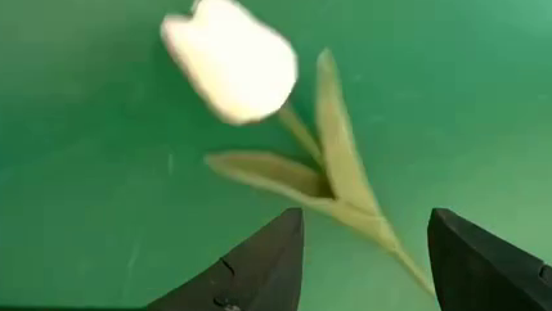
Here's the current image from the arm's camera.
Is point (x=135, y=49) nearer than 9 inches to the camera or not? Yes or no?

yes

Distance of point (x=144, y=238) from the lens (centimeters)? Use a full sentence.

The distance between the lens and point (x=144, y=238) is 20.5 centimeters.

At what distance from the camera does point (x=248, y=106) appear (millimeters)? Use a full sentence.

The estimated depth of point (x=248, y=106) from the camera is 175 millimeters.

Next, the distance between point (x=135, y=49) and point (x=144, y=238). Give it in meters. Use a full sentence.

From point (x=135, y=49) to point (x=144, y=238) it is 0.088 meters.

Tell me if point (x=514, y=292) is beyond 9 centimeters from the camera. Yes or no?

no

